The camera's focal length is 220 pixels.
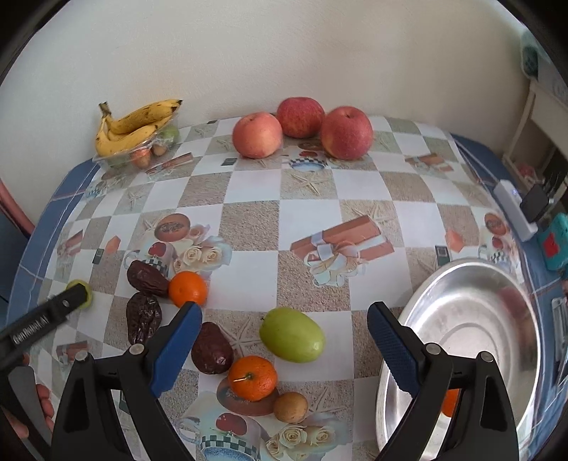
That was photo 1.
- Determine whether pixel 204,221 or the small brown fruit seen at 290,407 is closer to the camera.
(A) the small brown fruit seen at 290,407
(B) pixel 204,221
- (A) the small brown fruit seen at 290,407
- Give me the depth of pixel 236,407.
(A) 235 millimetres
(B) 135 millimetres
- (B) 135 millimetres
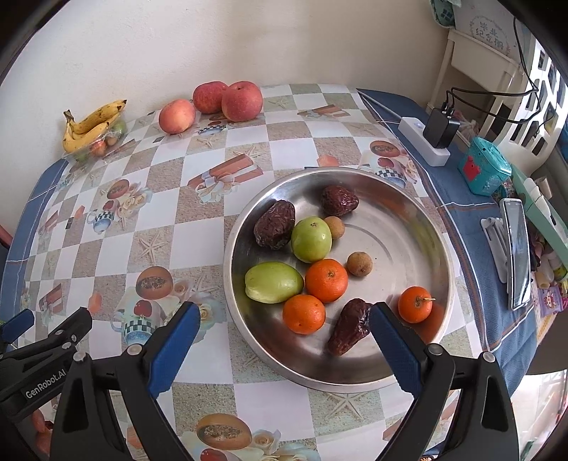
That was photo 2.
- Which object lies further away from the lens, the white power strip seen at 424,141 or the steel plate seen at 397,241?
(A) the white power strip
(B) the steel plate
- (A) the white power strip
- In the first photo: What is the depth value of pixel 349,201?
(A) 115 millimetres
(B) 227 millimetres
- (B) 227 millimetres
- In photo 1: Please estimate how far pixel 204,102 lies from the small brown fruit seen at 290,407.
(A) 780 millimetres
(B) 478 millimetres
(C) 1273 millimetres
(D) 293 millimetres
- (B) 478 millimetres
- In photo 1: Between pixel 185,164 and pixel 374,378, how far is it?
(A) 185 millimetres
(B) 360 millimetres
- (B) 360 millimetres
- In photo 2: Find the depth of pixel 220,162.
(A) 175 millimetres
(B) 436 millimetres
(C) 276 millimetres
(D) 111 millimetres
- (C) 276 millimetres
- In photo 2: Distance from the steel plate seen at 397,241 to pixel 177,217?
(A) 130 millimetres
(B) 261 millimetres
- (B) 261 millimetres
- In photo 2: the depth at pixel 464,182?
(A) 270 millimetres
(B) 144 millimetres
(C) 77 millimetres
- (A) 270 millimetres
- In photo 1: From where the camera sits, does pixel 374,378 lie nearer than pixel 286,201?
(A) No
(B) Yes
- (B) Yes
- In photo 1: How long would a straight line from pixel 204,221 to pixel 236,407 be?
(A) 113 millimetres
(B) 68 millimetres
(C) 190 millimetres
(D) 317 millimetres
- (C) 190 millimetres
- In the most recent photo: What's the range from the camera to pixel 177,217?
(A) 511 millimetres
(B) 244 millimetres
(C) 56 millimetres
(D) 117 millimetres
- (B) 244 millimetres
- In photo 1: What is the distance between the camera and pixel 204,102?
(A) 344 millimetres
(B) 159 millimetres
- (A) 344 millimetres
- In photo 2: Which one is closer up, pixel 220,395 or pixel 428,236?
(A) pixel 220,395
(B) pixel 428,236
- (A) pixel 220,395
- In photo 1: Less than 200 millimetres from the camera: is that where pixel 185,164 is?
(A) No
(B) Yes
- (A) No
